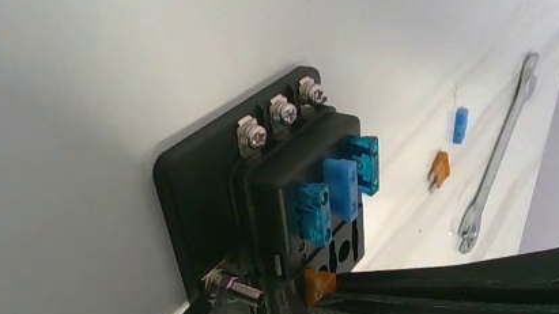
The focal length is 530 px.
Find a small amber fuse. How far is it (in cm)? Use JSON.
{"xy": [441, 170], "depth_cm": 29.9}
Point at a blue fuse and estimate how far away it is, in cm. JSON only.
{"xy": [340, 171], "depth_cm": 13.8}
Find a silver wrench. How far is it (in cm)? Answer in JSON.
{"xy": [471, 222], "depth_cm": 38.2}
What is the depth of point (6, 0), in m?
0.087
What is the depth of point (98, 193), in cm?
11.2
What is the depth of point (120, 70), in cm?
10.8
